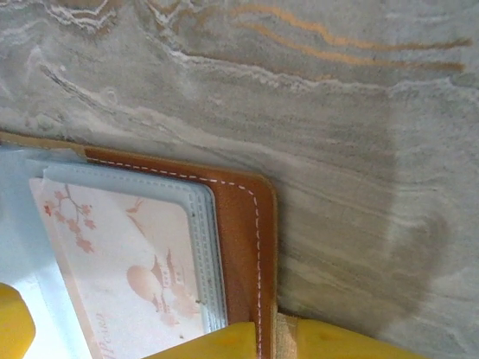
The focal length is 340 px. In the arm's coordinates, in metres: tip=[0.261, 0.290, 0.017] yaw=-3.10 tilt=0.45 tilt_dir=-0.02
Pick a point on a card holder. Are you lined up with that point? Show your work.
Card holder: pixel (244, 225)
Spot straight below the gripper: (278, 335)
Error right in the picture: about -0.008 m
Error up in the picture: about 0.033 m
Picture right, in the arm's axes = (cos(yaw), sin(yaw)) = (cos(-3.10), sin(-3.10)) = (-0.999, -0.042)
Picture up, in the arm's axes = (-sin(yaw), cos(yaw)) = (0.042, -0.999)
Move = error right * picture right + error up * picture up = -0.008 * (-0.999, -0.042) + 0.033 * (0.042, -0.999) = (0.009, -0.033) m
New position = tip + move = (0.261, 0.290) + (0.009, -0.033) = (0.270, 0.257) m
Length of the move = sqrt(0.009^2 + (-0.033)^2) = 0.034 m
Lined up (within 0.02 m)? 0.034 >= 0.02, so no
